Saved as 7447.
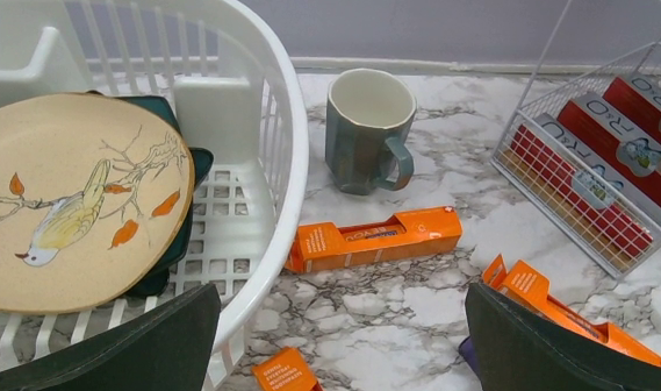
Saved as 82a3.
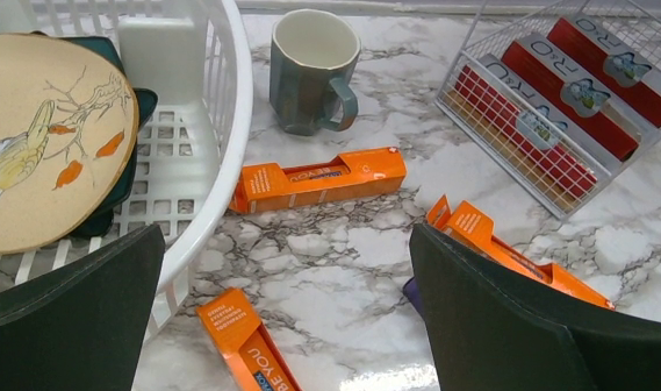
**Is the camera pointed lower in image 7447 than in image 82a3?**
no

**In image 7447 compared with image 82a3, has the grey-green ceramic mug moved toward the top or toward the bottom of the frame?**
toward the bottom

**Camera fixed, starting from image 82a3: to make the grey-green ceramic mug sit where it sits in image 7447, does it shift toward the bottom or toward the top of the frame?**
toward the bottom

